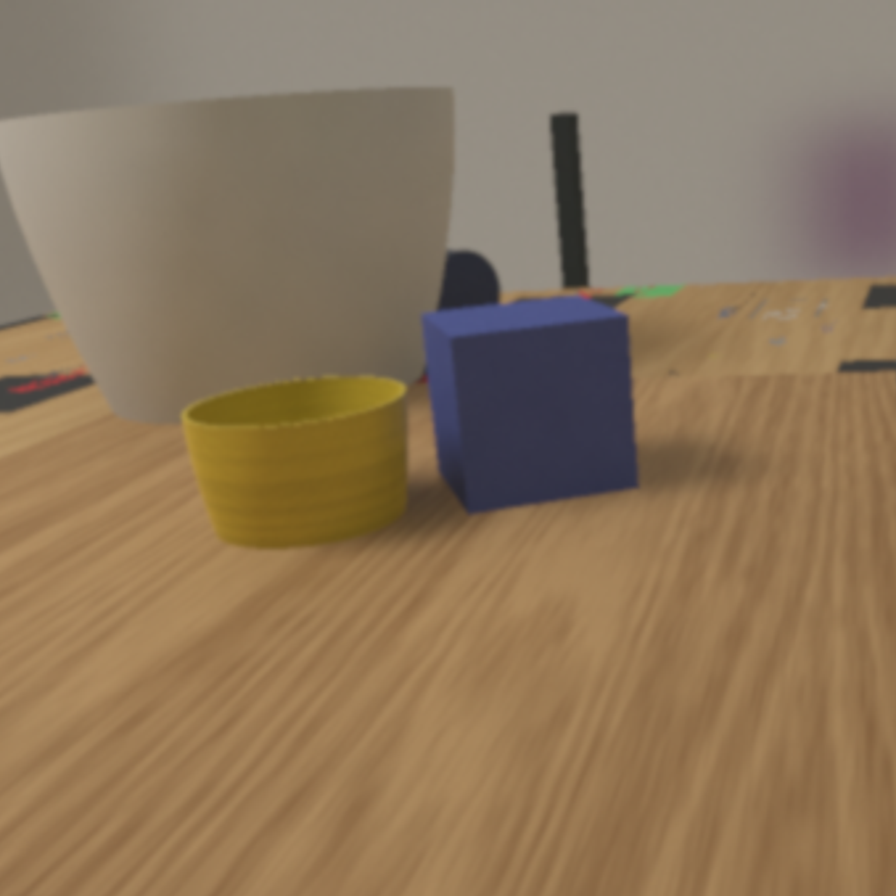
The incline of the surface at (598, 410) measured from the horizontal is 90 deg.
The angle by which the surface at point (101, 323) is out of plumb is 15 deg.
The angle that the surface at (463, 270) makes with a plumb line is 0 deg.
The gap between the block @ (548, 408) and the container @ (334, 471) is 1.2 cm.
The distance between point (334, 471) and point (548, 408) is 6.6 cm.
